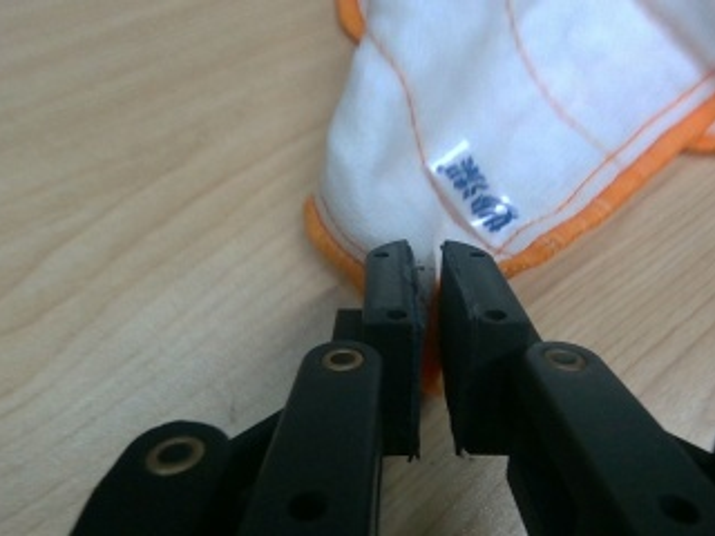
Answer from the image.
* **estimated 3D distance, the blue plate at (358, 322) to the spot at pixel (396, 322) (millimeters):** Not in view.
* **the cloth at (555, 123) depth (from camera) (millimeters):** 133
